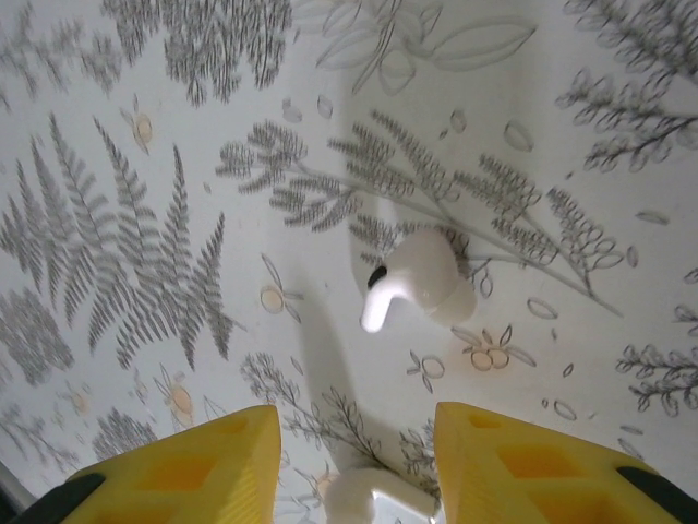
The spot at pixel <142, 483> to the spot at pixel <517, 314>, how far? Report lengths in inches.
Approximately 3.1 in.

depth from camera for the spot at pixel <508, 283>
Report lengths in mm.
Approximately 95 mm.

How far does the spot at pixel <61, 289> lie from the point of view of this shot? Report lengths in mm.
Approximately 192 mm.

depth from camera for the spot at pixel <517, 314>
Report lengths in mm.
Approximately 95 mm.

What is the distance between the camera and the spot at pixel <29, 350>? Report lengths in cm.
Approximately 22.1 cm.

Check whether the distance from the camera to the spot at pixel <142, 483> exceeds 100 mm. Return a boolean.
False

